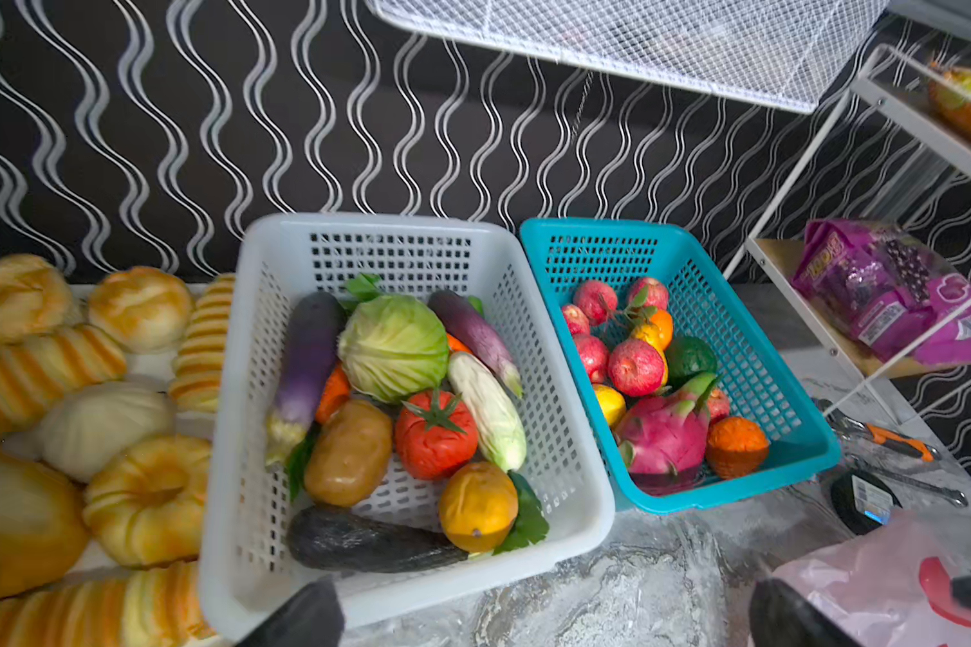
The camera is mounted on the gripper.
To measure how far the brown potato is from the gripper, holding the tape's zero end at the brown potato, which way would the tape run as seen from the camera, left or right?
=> right
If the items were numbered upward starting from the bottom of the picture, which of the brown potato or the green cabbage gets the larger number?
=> the green cabbage
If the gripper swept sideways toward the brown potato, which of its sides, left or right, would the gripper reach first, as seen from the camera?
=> right
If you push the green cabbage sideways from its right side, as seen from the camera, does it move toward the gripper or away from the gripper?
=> away from the gripper
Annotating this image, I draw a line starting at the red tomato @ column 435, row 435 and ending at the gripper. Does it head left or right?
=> right
